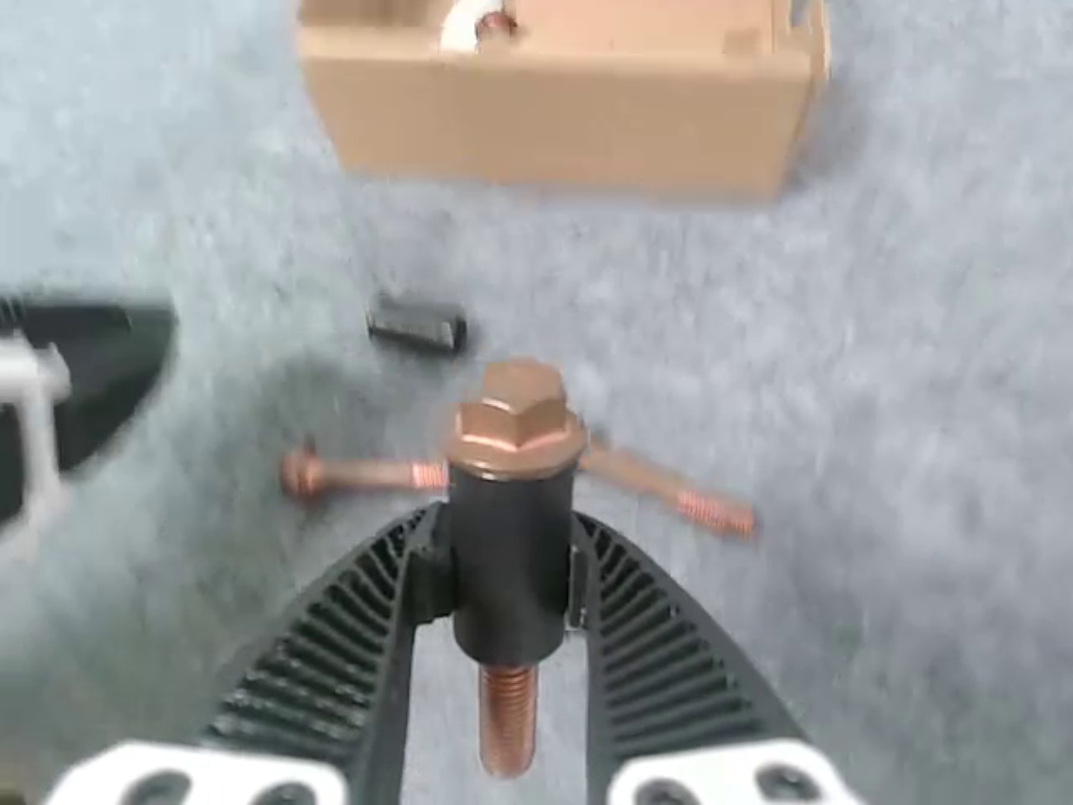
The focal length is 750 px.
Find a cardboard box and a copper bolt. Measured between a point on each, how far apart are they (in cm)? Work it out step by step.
Cardboard box: at (661, 96), depth ≈ 27.0 cm
Copper bolt: at (508, 688), depth ≈ 12.9 cm
Difference in the image plane ≈ 16.5 cm
Depth difference = 27.0 − 12.9 = 14.1 cm
Distance = √(difference in the image plane² + depth difference²) = √(16.5² + 14.1²) = 21.7 cm
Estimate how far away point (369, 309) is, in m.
0.285
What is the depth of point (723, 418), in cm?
27.6
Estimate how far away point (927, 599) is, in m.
0.246
